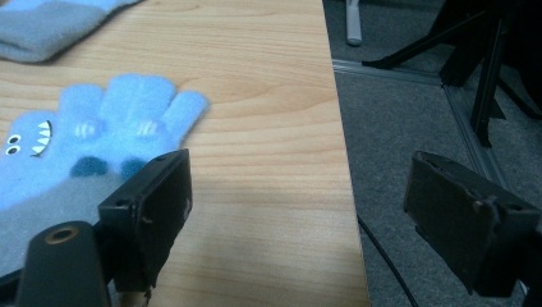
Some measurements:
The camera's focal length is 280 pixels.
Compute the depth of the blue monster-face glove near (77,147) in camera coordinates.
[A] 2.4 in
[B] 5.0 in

[B] 5.0 in

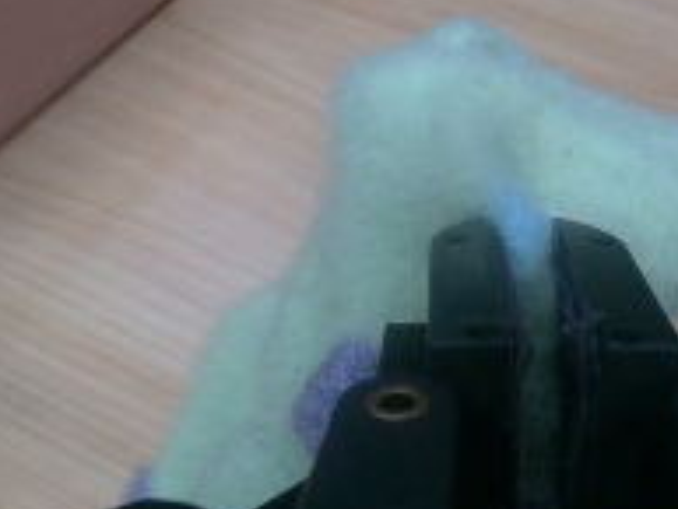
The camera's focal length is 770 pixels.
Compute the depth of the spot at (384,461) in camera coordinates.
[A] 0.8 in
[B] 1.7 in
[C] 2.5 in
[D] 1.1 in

[C] 2.5 in

